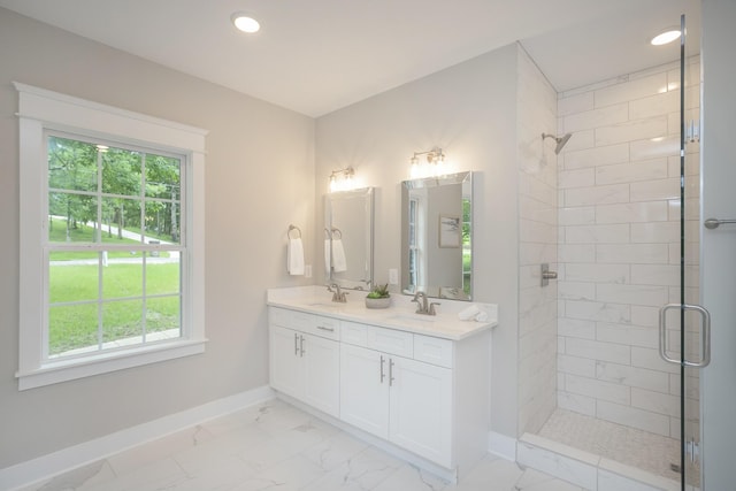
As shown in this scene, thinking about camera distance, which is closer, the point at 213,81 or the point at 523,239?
the point at 523,239

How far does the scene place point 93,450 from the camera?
2.28 m

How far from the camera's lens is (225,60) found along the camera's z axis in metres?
2.55

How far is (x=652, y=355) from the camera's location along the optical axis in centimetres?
253

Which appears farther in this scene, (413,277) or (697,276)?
(413,277)

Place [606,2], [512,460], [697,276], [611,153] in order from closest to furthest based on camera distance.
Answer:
1. [697,276]
2. [606,2]
3. [512,460]
4. [611,153]

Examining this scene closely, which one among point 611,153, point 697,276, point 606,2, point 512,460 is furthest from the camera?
point 611,153

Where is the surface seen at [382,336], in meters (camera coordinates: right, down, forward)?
(0.10, 0.60, 2.36)

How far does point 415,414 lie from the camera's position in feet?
7.14

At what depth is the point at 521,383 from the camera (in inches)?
91.4

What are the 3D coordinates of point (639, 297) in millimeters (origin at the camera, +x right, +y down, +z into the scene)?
(1972, 375, 2576)

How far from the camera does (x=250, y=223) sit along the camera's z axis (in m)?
3.14

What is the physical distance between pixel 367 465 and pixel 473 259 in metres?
1.51

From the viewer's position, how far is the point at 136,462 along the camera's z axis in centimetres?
226

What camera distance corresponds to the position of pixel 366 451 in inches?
94.6

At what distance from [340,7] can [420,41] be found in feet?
1.96

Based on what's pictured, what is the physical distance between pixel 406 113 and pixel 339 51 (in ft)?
2.41

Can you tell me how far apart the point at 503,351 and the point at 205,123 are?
282cm

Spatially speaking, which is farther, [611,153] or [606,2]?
[611,153]

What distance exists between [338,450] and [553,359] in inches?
71.7

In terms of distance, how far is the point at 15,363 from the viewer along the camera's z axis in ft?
6.67

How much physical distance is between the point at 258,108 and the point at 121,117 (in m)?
1.11

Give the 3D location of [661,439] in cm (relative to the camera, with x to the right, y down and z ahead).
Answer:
(201, 133, 243)
